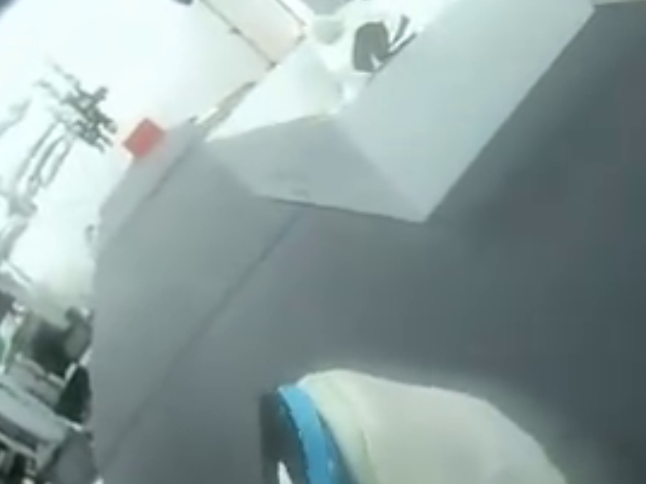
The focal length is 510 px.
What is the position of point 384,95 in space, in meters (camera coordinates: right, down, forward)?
(0.038, -0.097, 0.321)

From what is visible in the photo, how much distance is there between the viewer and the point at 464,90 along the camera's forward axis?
0.35 meters

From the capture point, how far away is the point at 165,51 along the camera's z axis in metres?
4.25

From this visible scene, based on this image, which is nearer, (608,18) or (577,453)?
(577,453)

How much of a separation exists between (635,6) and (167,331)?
609 mm

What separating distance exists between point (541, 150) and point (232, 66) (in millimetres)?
4661

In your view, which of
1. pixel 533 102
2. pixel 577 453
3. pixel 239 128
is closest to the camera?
pixel 577 453

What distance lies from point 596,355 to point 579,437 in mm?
38

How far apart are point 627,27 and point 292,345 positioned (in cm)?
37.8

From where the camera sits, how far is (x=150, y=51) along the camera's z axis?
419.3 centimetres

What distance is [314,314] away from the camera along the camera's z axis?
14.56 inches

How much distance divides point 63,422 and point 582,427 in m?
2.15

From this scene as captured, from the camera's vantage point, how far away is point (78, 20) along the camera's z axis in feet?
12.68

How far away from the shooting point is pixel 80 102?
4.689 ft

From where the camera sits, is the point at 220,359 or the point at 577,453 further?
the point at 220,359

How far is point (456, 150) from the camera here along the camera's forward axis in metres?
0.35

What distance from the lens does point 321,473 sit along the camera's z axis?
0.11 meters

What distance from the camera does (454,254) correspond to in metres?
0.30

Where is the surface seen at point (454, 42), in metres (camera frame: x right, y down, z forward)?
(0.090, -0.147, 0.337)

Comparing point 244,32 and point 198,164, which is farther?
point 244,32

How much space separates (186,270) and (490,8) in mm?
514

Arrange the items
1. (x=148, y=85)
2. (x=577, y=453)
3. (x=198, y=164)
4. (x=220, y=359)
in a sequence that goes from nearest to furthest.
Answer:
(x=577, y=453), (x=220, y=359), (x=198, y=164), (x=148, y=85)

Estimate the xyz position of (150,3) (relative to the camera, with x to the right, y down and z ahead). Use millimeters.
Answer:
(-1534, -2251, 4119)
